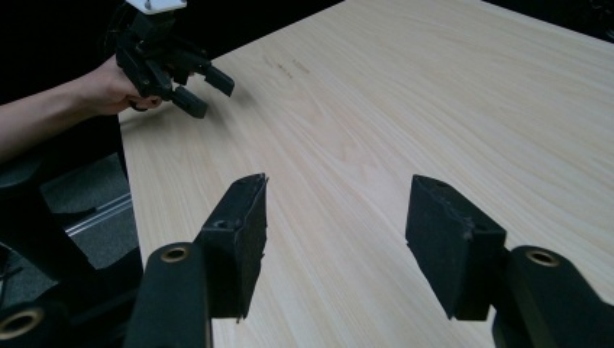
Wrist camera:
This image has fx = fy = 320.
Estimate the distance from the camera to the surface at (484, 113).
14.0 inches
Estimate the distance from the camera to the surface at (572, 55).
15.2 inches
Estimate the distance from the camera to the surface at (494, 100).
14.4 inches
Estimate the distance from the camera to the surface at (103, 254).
45.9 inches
